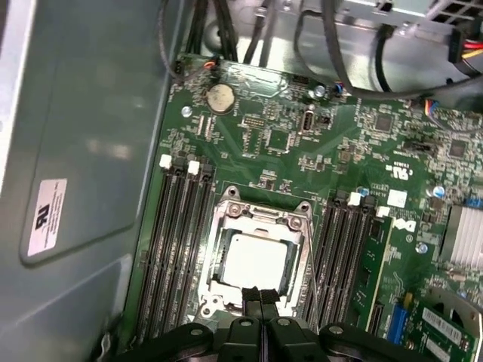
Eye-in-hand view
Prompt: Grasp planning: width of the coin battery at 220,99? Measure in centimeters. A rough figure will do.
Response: 2 cm

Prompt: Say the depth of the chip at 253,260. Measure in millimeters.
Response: 219 mm

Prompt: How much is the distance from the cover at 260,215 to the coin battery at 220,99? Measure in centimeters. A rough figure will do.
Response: 9 cm

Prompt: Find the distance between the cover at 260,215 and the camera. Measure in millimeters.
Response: 220 mm

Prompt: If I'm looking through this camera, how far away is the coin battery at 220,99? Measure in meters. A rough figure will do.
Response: 0.22 m

